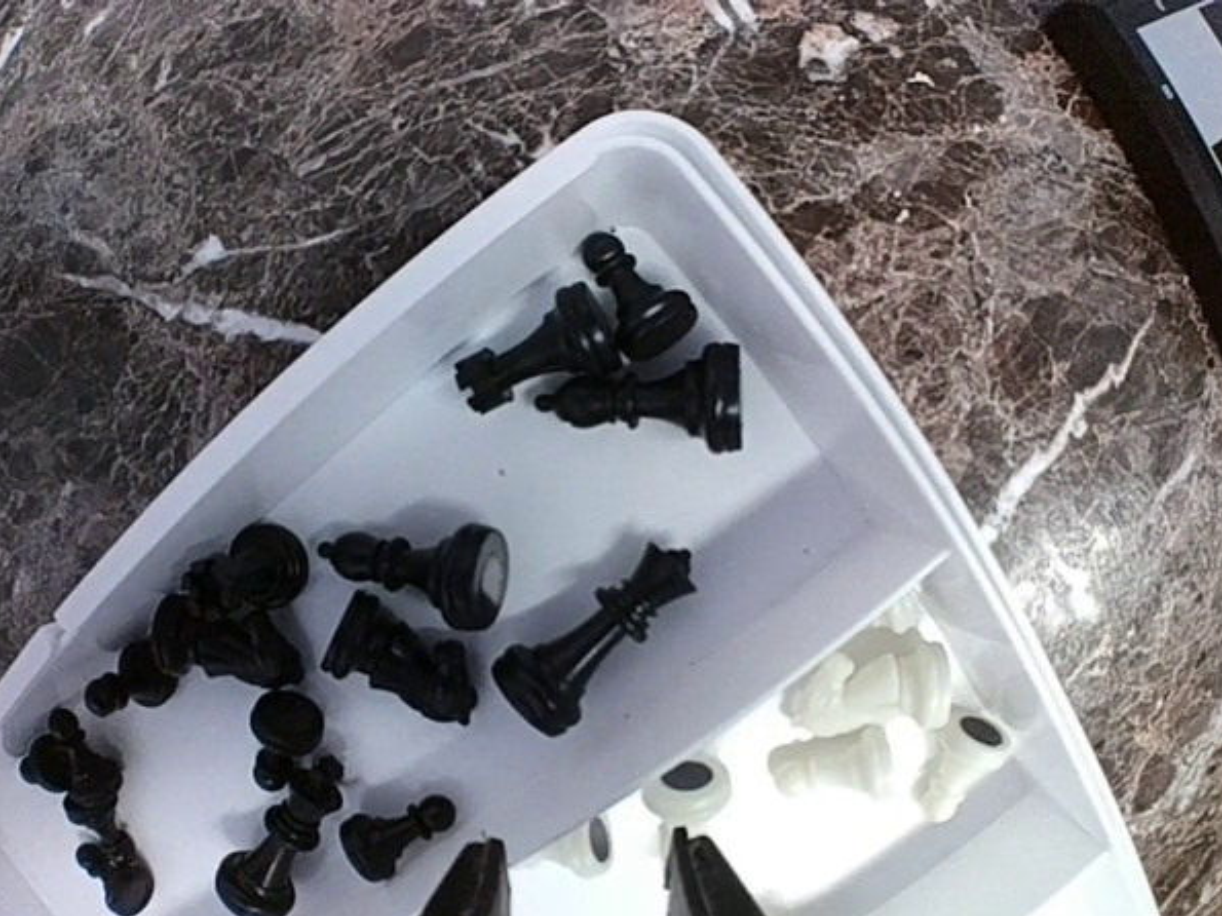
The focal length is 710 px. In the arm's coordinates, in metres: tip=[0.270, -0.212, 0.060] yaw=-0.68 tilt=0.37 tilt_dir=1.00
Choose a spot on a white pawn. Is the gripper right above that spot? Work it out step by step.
White pawn: pixel (970, 754)
Where the gripper would land: (592, 815)
Gap right in the image ≈ 0.077 m
Gap up in the image ≈ -0.002 m
Image right, in the arm's axes = (cos(yaw), sin(yaw)) = (cos(-0.68), sin(-0.68)) = (0.778, -0.629)
Image up, in the arm's axes = (-sin(yaw), cos(yaw)) = (0.629, 0.778)
Move = gap right * image right + gap up * image up = 0.077 * (0.778, -0.629) + (-0.002) * (0.629, 0.778) = (0.059, -0.050) m
New position = tip + move = (0.270, -0.212) + (0.059, -0.050) = (0.329, -0.262) m
Length of the move = sqrt(0.059^2 + (-0.050)^2) = 0.077 m
Lined up (within 0.02 m)? 0.077 >= 0.02, so no
